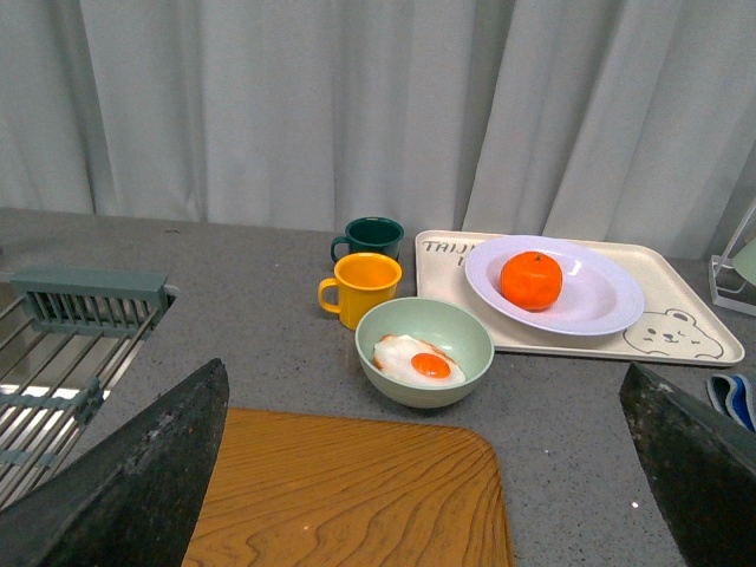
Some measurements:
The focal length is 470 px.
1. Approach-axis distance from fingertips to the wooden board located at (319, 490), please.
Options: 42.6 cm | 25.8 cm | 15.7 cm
15.7 cm
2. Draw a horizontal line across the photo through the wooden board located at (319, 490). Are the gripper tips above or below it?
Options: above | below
above
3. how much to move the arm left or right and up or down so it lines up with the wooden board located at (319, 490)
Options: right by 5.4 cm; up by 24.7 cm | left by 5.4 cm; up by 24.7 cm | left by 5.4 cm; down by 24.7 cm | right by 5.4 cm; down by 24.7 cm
left by 5.4 cm; down by 24.7 cm
